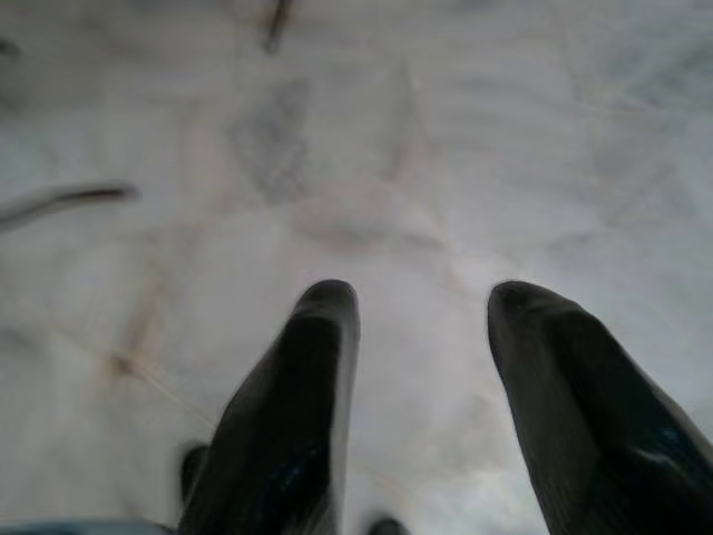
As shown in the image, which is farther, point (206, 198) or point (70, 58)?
point (70, 58)

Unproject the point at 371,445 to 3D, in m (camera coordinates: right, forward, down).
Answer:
(0.020, 0.640, 0.259)

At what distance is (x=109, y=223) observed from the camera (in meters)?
0.817

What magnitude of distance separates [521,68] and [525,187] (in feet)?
0.750

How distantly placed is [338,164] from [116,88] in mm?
486

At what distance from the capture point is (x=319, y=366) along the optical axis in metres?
0.064

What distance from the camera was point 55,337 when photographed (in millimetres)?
778

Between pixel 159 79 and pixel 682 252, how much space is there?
1025mm

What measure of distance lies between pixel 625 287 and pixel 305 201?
1.885 feet

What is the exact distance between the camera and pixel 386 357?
68.1 cm

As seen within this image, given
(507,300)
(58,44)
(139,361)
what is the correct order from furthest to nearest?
(58,44)
(139,361)
(507,300)

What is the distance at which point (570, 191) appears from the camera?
0.788 meters

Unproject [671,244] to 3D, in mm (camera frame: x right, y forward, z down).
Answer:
(550, 783, -34)

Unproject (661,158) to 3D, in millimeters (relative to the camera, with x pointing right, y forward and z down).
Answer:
(535, 787, -185)

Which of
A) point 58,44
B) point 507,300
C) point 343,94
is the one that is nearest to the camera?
point 507,300

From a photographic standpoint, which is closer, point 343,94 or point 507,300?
point 507,300

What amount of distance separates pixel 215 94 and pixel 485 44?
521mm

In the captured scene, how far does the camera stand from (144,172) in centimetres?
83.4

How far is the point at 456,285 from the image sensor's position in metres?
0.736

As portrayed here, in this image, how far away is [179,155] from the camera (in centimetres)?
83.5

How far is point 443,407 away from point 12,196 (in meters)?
0.874

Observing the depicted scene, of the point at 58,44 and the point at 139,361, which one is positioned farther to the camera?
the point at 58,44

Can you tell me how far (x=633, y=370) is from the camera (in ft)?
0.209
